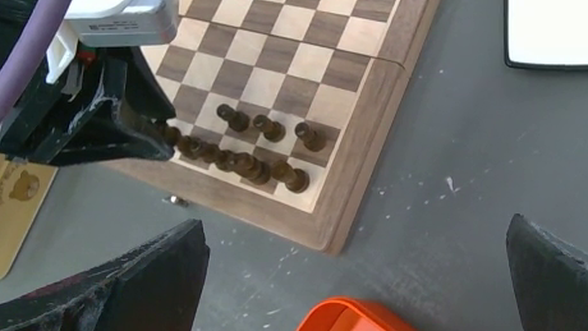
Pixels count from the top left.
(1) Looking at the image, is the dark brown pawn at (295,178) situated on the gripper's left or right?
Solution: From what I can see, left.
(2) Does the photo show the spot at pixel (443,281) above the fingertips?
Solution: No.
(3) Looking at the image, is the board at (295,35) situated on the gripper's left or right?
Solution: From what I can see, left.
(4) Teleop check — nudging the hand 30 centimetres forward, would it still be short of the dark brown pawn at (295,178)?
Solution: No
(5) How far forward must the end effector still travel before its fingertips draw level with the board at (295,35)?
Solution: Around 25.0 centimetres to go.
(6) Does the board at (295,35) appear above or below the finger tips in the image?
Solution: The board at (295,35) appears above the finger tips in the image.
